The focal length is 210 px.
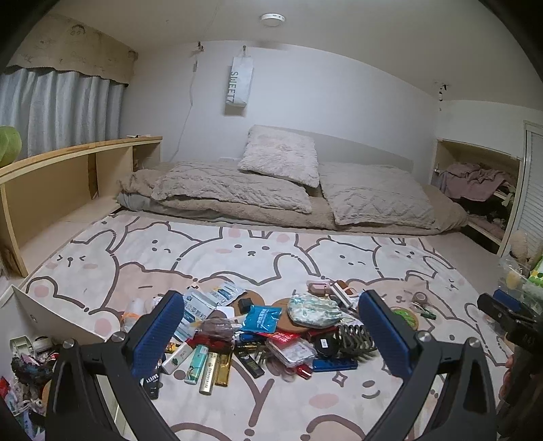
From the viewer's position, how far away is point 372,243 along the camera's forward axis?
759 millimetres

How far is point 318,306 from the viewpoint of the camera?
375 mm

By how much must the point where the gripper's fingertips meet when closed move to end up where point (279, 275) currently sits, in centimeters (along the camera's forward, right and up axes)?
(40.4, 2.7, -7.7)

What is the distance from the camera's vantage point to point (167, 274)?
0.475 meters

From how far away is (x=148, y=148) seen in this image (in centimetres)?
104.1

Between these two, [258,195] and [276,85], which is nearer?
[258,195]

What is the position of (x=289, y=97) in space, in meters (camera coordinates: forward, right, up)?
(1.004, 0.114, 0.770)

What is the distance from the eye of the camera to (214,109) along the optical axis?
1011 millimetres

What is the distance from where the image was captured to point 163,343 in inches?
3.19

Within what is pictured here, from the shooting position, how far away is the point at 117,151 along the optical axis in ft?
2.420

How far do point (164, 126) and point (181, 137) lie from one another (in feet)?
0.466

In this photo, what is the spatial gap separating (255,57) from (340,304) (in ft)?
4.169

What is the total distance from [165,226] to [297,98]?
97.5 centimetres

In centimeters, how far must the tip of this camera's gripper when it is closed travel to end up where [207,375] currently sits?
25.0

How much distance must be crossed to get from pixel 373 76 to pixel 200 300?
1.501m

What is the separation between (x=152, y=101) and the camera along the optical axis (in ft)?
3.080

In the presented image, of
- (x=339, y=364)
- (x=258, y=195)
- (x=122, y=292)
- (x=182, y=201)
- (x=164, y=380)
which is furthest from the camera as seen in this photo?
(x=258, y=195)

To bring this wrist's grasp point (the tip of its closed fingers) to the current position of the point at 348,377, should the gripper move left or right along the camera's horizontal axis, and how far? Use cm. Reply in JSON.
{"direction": "right", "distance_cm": 13.3}

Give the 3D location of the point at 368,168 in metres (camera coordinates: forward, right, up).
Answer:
(1.046, 0.563, 0.362)

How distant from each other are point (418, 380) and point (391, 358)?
27 mm

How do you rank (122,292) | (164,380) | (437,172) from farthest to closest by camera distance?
(437,172) > (122,292) > (164,380)

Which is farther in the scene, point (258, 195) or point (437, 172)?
point (437, 172)

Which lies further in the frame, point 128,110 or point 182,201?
point 128,110

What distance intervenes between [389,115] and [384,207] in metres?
0.725

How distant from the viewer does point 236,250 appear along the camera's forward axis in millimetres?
628

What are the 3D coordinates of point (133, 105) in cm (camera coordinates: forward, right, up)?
(92.4, -85.8, 80.4)

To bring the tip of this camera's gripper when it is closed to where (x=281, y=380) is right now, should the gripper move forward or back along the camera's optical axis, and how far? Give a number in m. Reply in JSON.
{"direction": "forward", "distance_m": 0.140}
